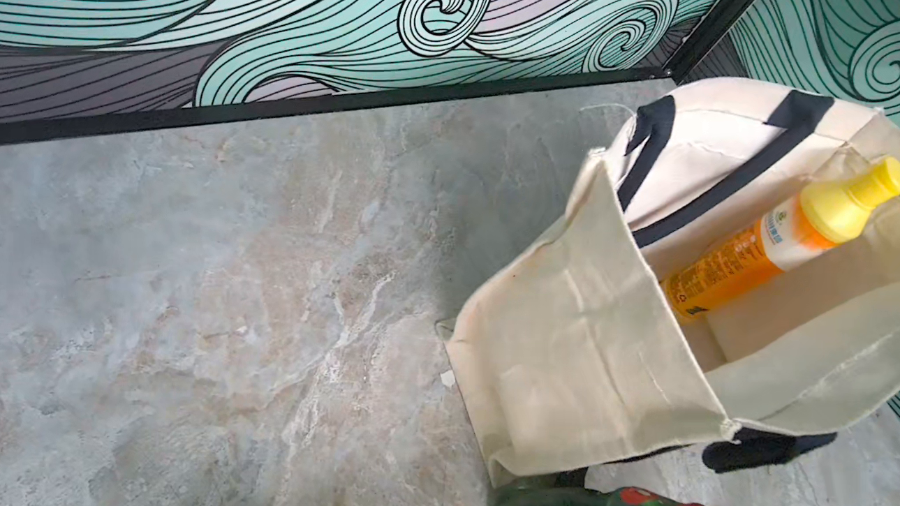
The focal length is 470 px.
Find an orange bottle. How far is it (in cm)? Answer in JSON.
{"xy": [820, 219], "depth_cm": 39.8}
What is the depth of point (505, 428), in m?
0.388
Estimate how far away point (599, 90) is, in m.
0.703
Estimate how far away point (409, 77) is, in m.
0.600
